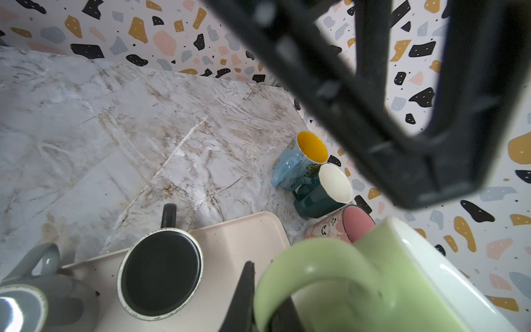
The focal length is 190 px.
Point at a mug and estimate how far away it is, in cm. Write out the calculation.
Location: (310, 147)
Endpoints: (278, 185), (319, 139)
Span in the image = √((319 - 278)² + (185 - 139)²) = 62 px
Physical span ≈ 13.6 cm
Depth = focal length · physical span / span in the image = 190 · 13.6 / 62 = 41.7 cm
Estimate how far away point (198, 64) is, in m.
0.595
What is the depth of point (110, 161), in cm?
31.8
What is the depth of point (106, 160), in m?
0.317
